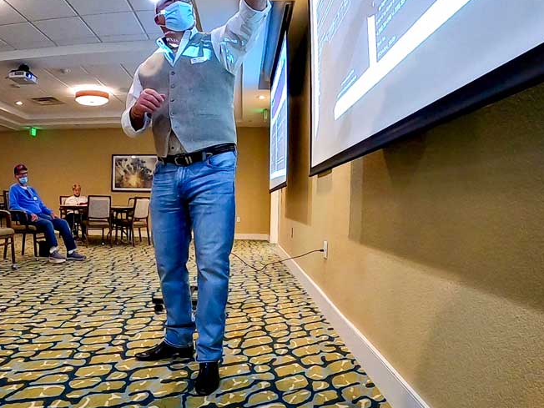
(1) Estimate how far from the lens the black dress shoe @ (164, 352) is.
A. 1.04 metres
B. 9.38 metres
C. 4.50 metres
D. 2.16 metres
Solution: D
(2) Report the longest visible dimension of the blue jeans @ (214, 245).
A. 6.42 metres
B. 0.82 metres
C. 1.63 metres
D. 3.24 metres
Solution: B
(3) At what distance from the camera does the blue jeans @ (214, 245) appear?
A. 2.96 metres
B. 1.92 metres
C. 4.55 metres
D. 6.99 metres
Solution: B
